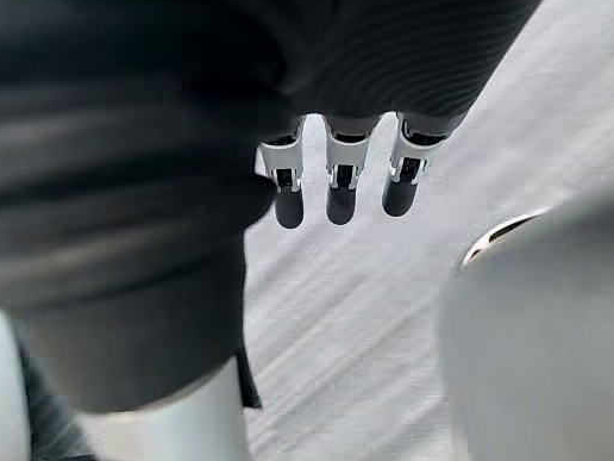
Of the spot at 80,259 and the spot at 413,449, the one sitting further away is the spot at 413,449.
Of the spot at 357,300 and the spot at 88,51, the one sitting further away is the spot at 357,300.
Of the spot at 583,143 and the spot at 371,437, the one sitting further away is the spot at 371,437.
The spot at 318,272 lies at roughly 647 millimeters from the camera.
